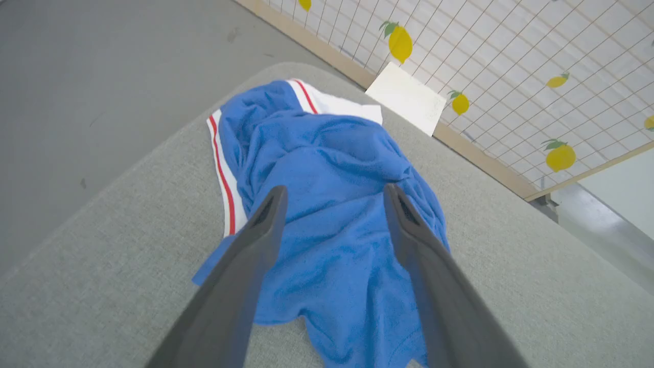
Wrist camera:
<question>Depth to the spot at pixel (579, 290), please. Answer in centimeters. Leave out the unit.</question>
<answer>29.9</answer>
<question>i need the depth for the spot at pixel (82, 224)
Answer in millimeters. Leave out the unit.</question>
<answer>203</answer>
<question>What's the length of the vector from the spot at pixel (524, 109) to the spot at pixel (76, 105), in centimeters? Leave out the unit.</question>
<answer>122.5</answer>
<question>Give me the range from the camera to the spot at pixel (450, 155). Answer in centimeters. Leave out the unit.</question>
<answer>35.9</answer>
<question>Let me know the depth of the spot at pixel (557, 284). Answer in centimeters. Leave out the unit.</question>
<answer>29.1</answer>
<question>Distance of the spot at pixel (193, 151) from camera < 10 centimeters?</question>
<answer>no</answer>
